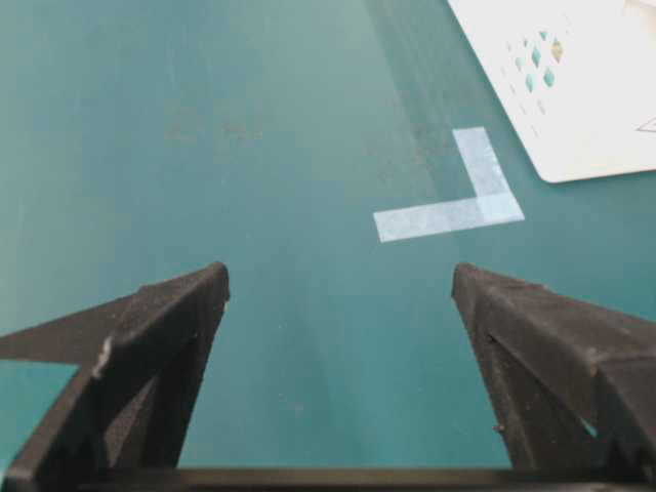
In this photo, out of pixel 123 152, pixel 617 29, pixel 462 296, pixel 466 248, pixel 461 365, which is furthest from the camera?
pixel 123 152

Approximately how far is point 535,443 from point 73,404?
0.258 ft

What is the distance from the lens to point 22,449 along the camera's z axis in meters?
0.08

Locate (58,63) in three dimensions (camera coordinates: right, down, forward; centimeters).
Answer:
(-15.1, -11.0, 37.8)

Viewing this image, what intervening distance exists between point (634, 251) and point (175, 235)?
0.712ft

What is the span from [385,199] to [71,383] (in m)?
0.26

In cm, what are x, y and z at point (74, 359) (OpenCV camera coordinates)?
(-3.4, 1.4, 9.0)

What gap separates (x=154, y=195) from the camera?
0.32m

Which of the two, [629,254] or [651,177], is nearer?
[629,254]

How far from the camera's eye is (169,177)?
0.33m

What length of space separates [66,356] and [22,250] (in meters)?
0.23

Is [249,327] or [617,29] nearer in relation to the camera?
[617,29]

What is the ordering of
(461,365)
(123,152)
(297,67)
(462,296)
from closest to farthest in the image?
(462,296)
(461,365)
(123,152)
(297,67)

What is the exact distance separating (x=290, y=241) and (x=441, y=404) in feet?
0.33

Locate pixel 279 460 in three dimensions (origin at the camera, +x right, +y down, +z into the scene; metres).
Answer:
(-0.017, 0.077, 0.249)

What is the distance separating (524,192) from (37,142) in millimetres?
249

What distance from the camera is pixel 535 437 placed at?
0.388 feet

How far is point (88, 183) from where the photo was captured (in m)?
0.33

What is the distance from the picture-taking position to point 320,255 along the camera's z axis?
12.09 inches

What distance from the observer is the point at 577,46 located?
10.81 inches

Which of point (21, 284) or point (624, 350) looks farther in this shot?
point (21, 284)

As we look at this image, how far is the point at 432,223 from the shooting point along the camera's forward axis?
32.1 centimetres

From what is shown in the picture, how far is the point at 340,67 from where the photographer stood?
1.272 feet
